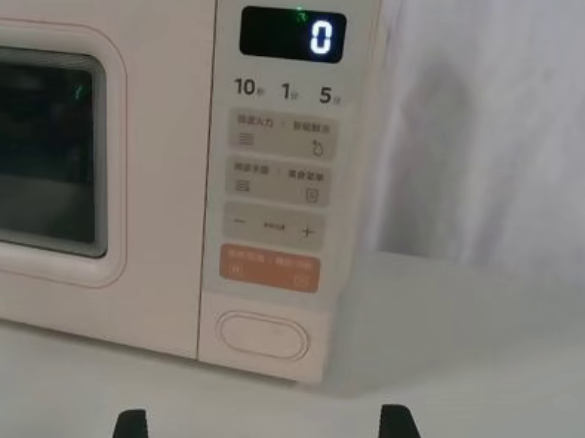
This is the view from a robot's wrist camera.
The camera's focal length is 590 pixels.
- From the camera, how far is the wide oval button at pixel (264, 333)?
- 35.9 cm.
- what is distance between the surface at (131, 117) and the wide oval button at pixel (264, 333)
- 15.2 cm.
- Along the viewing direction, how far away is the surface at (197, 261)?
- 34.8 cm.
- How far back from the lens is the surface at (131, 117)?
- 32.5 cm.
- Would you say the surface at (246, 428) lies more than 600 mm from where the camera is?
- No.
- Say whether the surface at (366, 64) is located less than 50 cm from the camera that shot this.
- Yes.
